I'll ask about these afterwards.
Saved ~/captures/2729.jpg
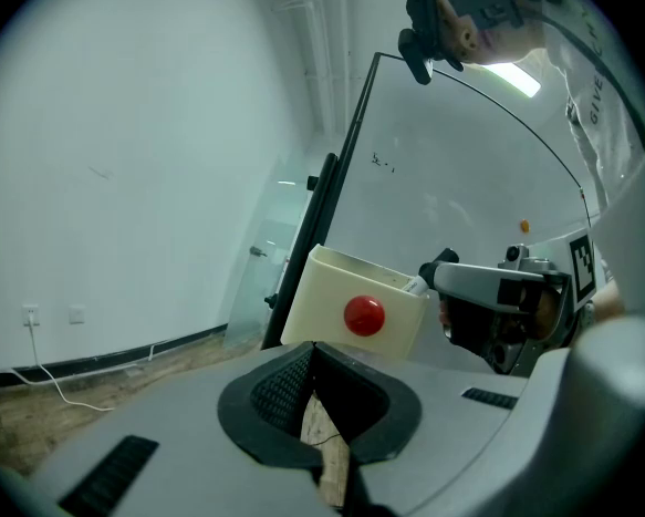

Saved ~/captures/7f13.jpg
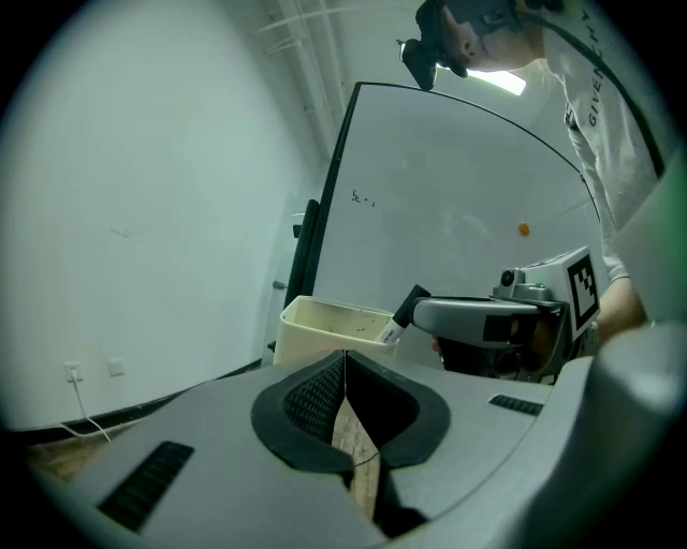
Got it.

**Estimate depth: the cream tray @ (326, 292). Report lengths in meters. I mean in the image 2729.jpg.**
0.138 m

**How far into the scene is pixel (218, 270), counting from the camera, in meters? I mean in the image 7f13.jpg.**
1.166 m

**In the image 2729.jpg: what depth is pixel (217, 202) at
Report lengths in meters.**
1.250 m

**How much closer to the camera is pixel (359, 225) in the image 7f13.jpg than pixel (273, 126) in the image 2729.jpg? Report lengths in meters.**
1.315 m

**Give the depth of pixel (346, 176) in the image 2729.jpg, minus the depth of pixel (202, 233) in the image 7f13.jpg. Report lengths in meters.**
-0.712 m

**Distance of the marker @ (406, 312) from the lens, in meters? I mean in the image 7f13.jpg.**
0.139 m

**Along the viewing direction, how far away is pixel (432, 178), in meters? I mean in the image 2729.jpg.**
0.268 m

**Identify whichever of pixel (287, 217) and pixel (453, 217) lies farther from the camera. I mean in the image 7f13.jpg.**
pixel (287, 217)

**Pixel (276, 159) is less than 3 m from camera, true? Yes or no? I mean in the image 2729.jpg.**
yes

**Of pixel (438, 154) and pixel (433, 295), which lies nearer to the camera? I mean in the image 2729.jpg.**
pixel (433, 295)

